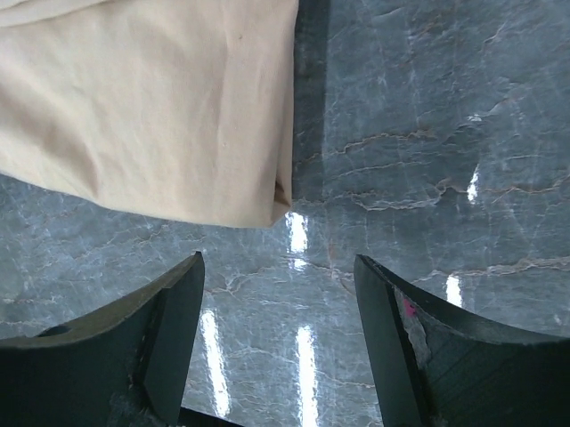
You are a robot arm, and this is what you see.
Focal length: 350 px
**Question:** For this image, determine the depth of the point at (438, 251). In cm, please.
**Answer:** 16 cm

**Question:** Between the point at (548, 238) and the point at (265, 239), how much farther out is the latter? In cm, please.
**Answer:** 5 cm

**Question:** What distance is the point at (52, 358) from the camera at? In cm, please.
**Answer:** 5 cm

**Question:** Which one is deeper in the image, the point at (373, 149) or the point at (314, 251)?
**Answer:** the point at (314, 251)

**Question:** How far does the camera sit from the point at (83, 140)? In cm, please.
**Answer:** 19 cm

**Question:** Between the point at (548, 238) and the point at (438, 251), how far is it? In cm, please.
**Answer:** 4 cm

**Question:** In the actual world, the point at (52, 358) is how far from the point at (314, 251)? In cm, please.
**Answer:** 14 cm

